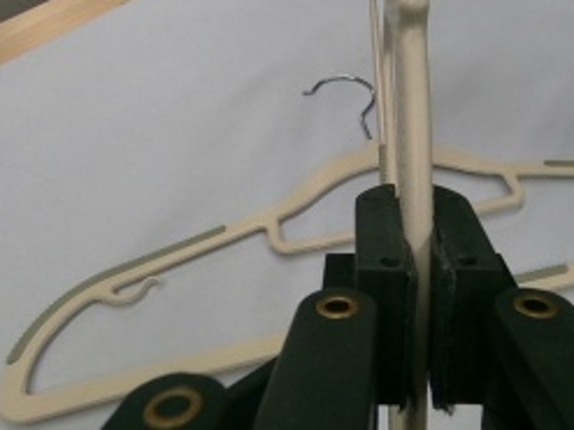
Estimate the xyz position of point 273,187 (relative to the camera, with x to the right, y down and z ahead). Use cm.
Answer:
(-0.8, -1.7, 31.6)

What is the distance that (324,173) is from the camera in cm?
31.4

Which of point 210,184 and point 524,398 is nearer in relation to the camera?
point 524,398

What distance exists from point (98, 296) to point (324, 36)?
0.883 ft

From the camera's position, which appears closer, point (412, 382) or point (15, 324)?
point (412, 382)

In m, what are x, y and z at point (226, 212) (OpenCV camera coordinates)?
(-0.035, -0.002, 0.307)

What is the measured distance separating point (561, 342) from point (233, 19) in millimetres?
428

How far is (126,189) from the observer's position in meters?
0.326

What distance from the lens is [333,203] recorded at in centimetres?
30.5

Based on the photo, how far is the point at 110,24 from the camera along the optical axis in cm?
44.5

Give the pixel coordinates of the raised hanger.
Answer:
(412, 94)

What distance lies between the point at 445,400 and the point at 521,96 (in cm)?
33.1

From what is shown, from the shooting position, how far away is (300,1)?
1.485 feet

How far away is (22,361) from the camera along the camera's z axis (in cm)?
25.7

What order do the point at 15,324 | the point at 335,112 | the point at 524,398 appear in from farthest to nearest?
the point at 335,112 > the point at 15,324 > the point at 524,398

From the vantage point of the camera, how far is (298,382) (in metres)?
0.059

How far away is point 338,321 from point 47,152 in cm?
33.0

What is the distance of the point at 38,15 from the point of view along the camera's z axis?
0.500m
